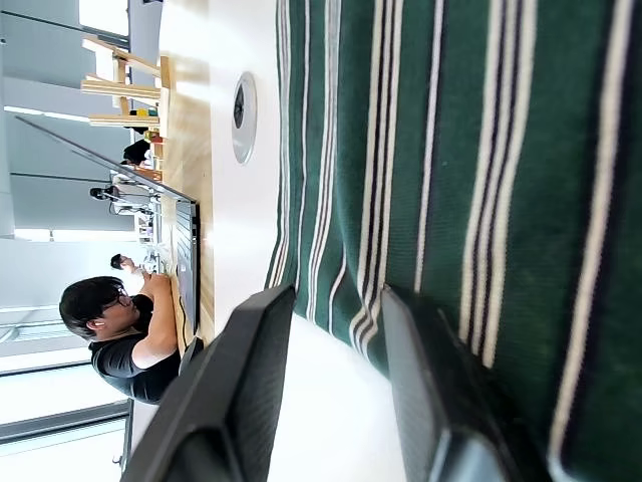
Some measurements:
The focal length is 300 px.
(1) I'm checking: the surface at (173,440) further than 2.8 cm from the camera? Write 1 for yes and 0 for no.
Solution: 1
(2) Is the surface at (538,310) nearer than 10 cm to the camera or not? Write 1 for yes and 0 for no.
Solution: 1
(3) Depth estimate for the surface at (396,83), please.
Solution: 9.1 cm
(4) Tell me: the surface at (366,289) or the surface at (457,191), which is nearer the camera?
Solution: the surface at (457,191)
